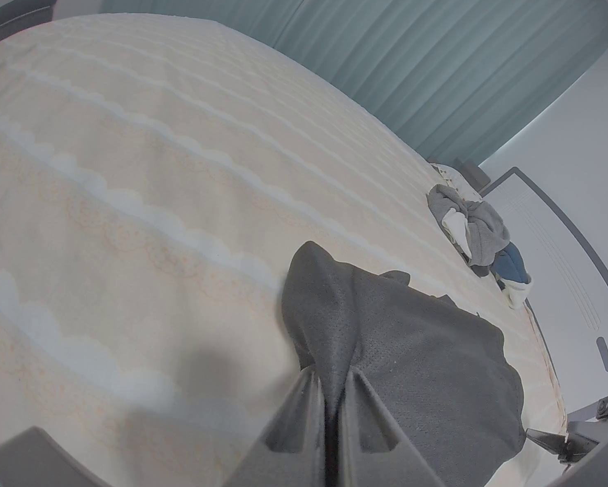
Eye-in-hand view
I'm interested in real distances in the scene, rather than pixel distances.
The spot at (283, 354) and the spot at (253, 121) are 243 mm apart.
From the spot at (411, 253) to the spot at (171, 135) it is 280 mm.
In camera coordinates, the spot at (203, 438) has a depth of 61 mm.
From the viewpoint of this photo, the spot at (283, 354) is 101 mm away.
